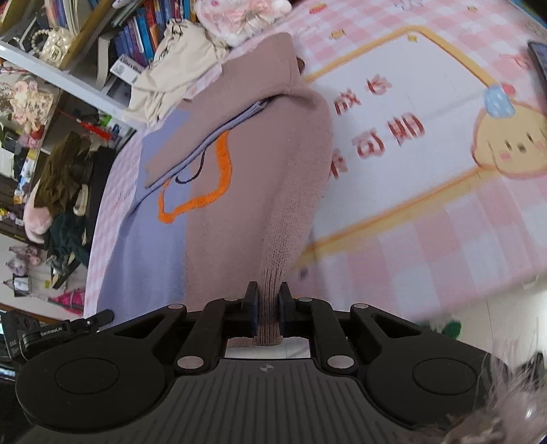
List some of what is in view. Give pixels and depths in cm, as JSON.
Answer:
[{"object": "printed panel", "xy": [410, 137], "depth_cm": 16.6}]

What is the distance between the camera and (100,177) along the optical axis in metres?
0.68

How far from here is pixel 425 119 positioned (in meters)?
0.16

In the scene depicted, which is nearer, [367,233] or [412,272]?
[412,272]

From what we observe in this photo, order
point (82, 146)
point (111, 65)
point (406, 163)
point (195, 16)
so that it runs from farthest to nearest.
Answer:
point (82, 146) → point (111, 65) → point (195, 16) → point (406, 163)

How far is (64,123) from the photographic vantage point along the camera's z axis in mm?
775

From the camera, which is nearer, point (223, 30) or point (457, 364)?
point (457, 364)

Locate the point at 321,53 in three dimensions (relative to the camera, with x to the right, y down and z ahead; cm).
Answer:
(7.1, -22.1, 26.3)

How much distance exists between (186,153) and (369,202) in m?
0.25

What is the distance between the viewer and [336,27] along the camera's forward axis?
0.27 metres

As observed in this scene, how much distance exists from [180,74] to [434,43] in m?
0.51

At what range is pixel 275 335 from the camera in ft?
0.43

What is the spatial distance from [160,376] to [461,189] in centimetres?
18.7

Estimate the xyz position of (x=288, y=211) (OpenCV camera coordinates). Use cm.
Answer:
(1.4, -1.1, 16.3)

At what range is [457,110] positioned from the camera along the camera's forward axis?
144 millimetres

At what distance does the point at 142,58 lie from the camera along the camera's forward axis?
518 mm

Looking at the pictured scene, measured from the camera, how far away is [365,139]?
191mm

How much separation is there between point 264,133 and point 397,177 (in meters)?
0.14
